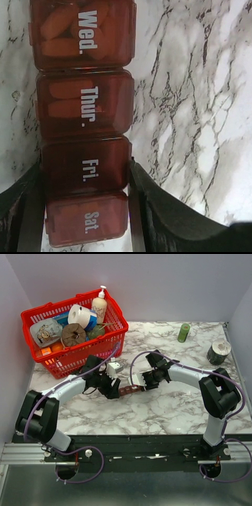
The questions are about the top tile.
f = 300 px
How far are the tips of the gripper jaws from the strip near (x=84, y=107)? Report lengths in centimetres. 4.0 centimeters.
